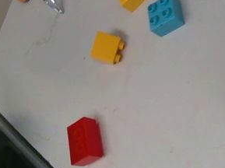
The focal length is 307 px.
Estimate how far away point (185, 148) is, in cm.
28.3
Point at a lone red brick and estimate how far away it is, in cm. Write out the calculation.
Location: (84, 140)
Edges: (82, 117), (87, 164)
Span in the image = √((87 − 82)² + (164 − 117)²) = 47 px
True span ≈ 5.3 cm
Distance from the camera = focal length × true span / span in the image = 307 × 5.3 / 47 = 34.6 cm
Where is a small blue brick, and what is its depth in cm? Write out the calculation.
Location: (165, 15)
Edges: (149, 23), (182, 6)
Span in the image = √((182 − 149)² + (23 − 6)²) = 37 px
True span ≈ 3.9 cm
Distance from the camera = focal length × true span / span in the image = 307 × 3.9 / 37 = 32.4 cm
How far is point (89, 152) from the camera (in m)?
0.334
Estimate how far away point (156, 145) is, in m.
0.304
